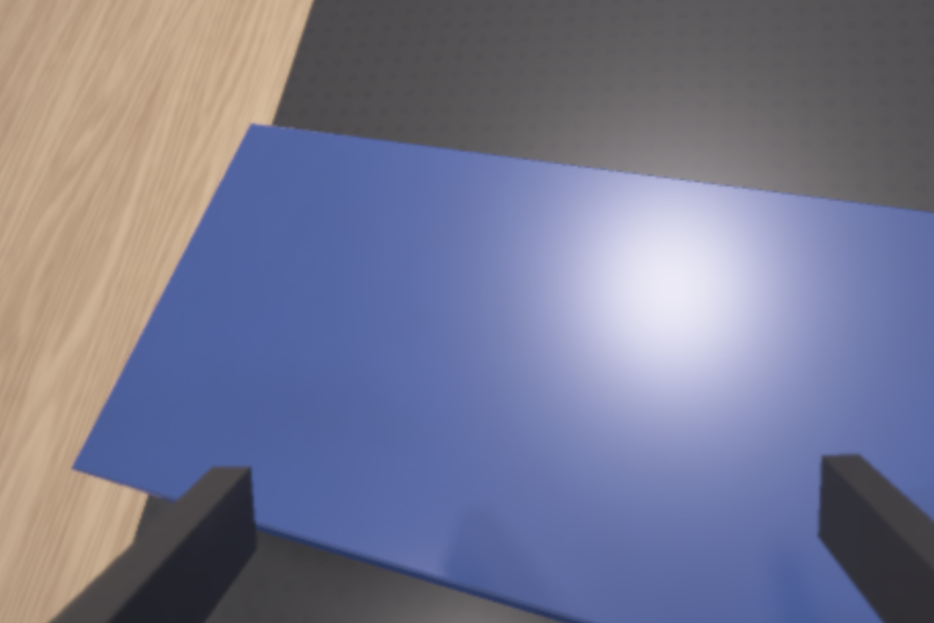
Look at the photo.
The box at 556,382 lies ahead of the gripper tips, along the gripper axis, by 71 millimetres.
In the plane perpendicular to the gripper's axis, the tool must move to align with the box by 5 millimetres to the right and 1 millimetre up.
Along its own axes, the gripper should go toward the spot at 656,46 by 59 millimetres to the right and 113 millimetres up.
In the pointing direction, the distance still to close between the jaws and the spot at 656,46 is 259 millimetres.
